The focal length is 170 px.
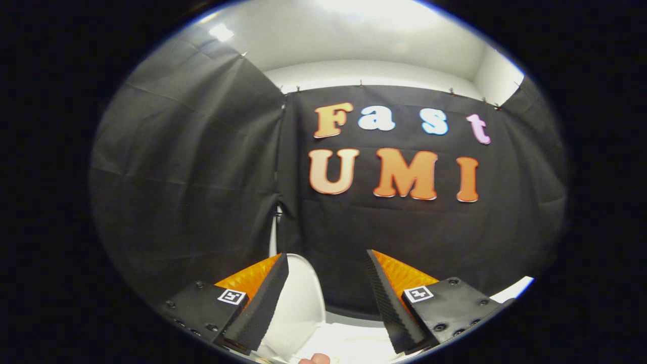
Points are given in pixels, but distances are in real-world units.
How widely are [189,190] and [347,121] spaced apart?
1037mm

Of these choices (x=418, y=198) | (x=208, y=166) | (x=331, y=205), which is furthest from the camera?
(x=331, y=205)

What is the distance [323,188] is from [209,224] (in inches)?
27.68

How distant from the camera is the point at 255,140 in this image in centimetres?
94.5

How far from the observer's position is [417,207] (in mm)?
805

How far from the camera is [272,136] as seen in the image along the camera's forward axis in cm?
108.7

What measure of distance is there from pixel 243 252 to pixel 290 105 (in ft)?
4.22

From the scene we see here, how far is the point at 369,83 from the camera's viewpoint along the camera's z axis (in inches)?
43.77

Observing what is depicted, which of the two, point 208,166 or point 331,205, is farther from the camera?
point 331,205

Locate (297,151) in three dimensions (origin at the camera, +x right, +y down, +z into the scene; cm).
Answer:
(-21.8, -30.4, 113.5)

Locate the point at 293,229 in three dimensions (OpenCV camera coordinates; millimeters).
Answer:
(-241, 323, 1103)

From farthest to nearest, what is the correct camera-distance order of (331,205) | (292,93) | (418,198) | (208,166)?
1. (292,93)
2. (331,205)
3. (418,198)
4. (208,166)

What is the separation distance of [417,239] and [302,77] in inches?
71.48

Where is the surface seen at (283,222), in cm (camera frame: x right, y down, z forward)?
(-31.5, 27.1, 110.0)

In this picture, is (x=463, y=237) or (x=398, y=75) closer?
(x=463, y=237)

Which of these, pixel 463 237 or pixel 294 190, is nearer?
pixel 463 237

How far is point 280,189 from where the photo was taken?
43.48 inches

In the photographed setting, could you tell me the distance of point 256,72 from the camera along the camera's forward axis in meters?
0.81

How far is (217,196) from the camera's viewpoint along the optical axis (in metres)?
0.71

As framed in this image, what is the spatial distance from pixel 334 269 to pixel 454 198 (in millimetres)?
878

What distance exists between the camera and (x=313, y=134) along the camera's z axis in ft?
3.61

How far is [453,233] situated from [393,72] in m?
1.59

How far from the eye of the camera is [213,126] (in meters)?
0.64
